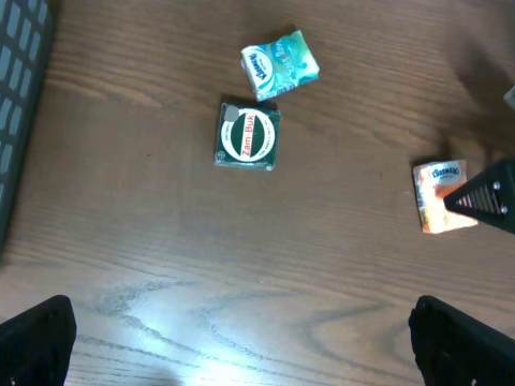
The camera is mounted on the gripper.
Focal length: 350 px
the mint wipes pack at (278, 63) how wide
69 mm
